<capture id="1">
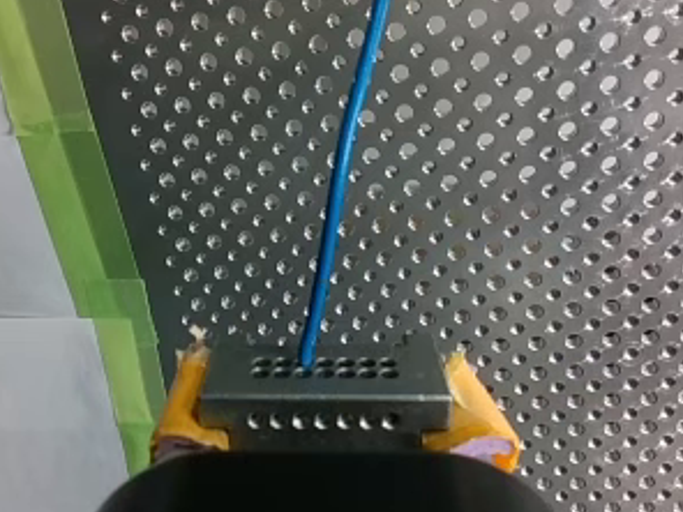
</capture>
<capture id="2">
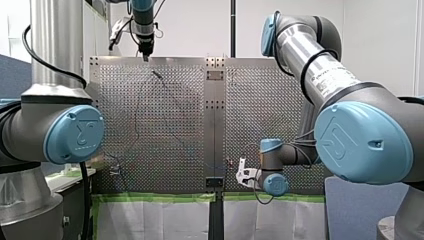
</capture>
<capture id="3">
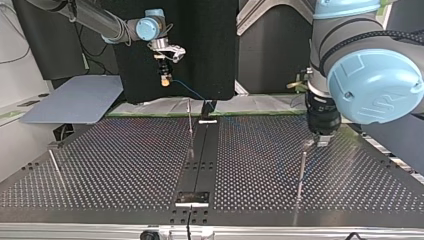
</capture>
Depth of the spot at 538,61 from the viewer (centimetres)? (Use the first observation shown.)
34.9 centimetres.
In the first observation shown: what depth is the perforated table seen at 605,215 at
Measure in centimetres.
37.2 centimetres.
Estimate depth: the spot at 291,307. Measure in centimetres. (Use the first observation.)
41.8 centimetres.
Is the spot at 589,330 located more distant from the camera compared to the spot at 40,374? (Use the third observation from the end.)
No.
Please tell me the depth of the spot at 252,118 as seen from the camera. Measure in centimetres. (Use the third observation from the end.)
37.9 centimetres.
